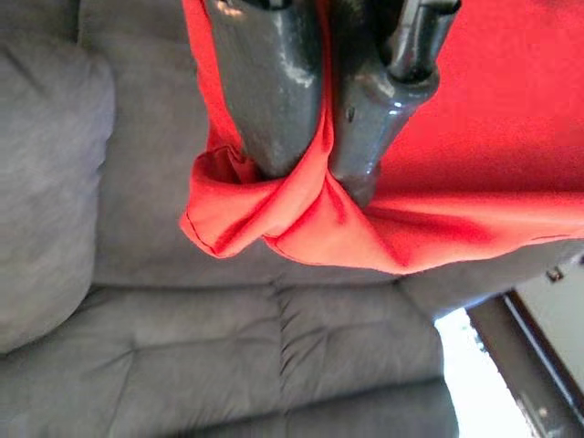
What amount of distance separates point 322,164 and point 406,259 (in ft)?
0.142

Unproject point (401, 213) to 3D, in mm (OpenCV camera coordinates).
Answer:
(31, -2, 103)

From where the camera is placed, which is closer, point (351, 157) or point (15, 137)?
point (351, 157)

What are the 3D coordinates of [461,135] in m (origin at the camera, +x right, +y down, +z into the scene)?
(0.054, -0.027, 0.114)

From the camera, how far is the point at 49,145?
0.326 metres

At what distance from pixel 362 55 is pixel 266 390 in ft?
3.206

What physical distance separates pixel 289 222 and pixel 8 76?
0.328 meters

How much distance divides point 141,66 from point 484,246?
42.6 centimetres

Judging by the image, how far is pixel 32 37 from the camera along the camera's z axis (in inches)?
11.93

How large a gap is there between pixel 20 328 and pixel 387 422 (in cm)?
93.2

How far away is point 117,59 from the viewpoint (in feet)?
1.287

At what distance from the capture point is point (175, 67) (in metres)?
0.432

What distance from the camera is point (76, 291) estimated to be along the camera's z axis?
0.623m

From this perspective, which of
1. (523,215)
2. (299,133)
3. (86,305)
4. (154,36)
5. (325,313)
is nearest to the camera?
(299,133)

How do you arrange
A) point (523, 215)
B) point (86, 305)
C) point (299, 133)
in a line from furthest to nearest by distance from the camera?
1. point (86, 305)
2. point (523, 215)
3. point (299, 133)

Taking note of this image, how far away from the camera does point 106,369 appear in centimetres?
71.0

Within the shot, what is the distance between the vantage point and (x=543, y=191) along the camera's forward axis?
0.113 meters

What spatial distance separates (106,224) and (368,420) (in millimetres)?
865

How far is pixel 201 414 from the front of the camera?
80.8cm

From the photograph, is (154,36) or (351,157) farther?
(154,36)

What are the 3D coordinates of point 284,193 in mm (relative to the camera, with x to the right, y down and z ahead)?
(-2, -5, 69)

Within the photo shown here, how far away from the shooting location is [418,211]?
0.335 feet

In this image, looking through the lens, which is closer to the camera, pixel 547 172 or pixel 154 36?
pixel 547 172
